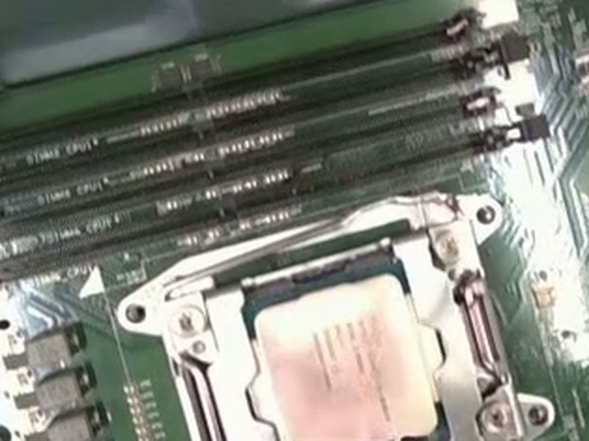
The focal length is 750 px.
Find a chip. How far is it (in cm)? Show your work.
Pixel: (341, 350)
Endpoints: (273, 393), (423, 348)
Size in the image = sqrt((423 - 273)^2 + (393 - 348)^2) = 157 px
Physical size ≈ 3.9 cm
Distance from the camera = focal length * physical size / size in the image = 750 * 3.9 / 157 = 18.6 cm
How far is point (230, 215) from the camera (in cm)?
19.0
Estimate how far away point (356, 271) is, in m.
0.190
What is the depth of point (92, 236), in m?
0.186
